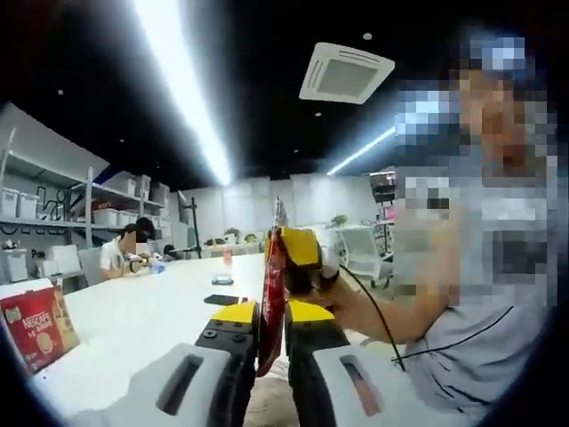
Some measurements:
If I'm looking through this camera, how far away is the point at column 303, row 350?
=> I'd say 0.062 m.
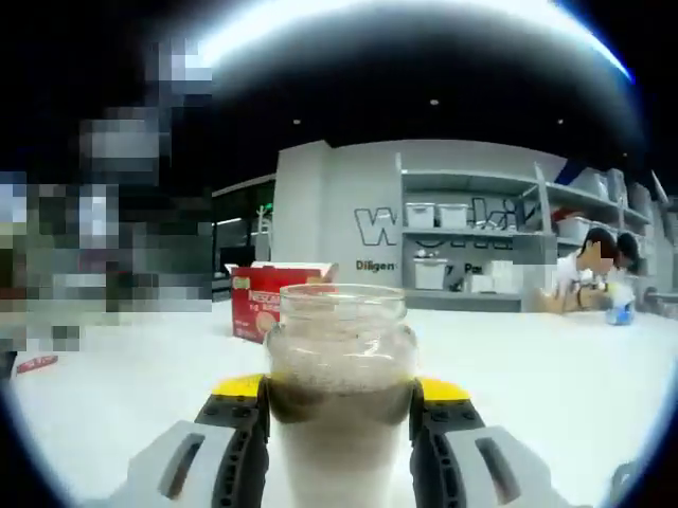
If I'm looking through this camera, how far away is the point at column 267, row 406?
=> I'd say 0.093 m.
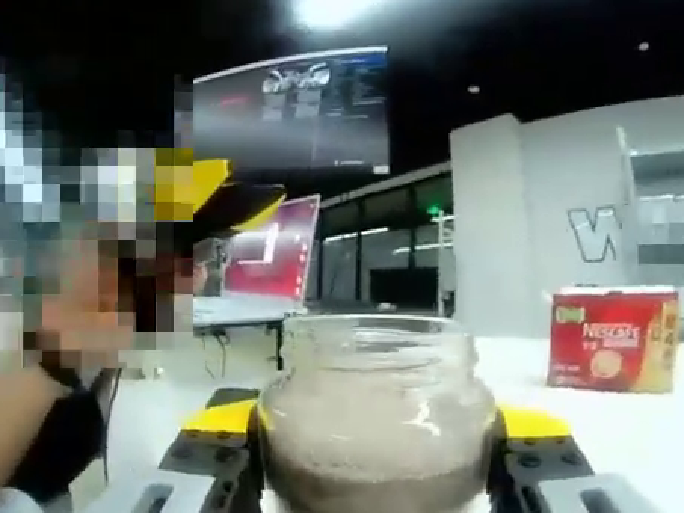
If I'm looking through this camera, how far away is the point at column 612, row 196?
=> I'd say 1.879 m.
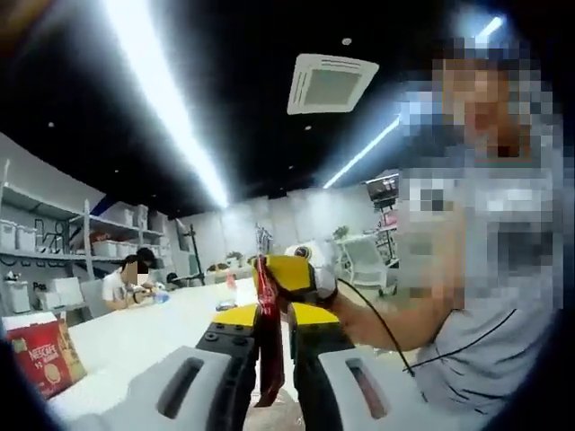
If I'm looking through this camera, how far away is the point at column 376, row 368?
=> I'd say 0.049 m.
